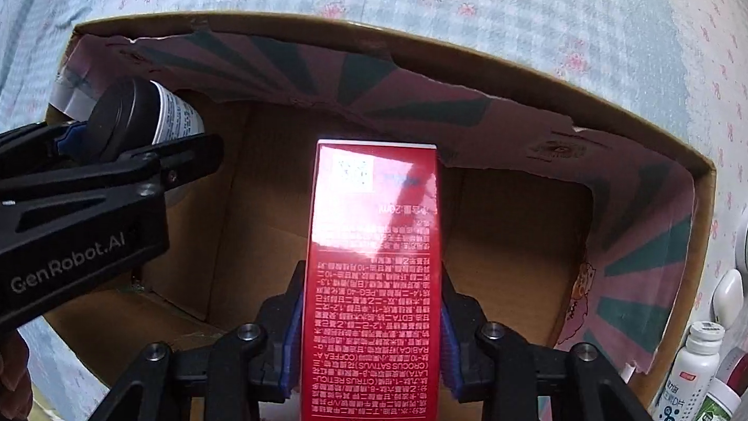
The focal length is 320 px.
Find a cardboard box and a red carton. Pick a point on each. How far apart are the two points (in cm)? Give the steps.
Cardboard box: at (513, 231), depth ≈ 16.7 cm
Red carton: at (371, 310), depth ≈ 8.5 cm
Difference across the image ≈ 8.2 cm
Depth difference = 16.7 - 8.5 = 8.2 cm
Straight-line distance = sqrt(difference across the image^2 + depth difference^2) = sqrt(8.2^2 + 8.2^2) = 11.6 cm
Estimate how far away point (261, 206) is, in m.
0.187
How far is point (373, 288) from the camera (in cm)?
8.7
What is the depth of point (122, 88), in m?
0.094
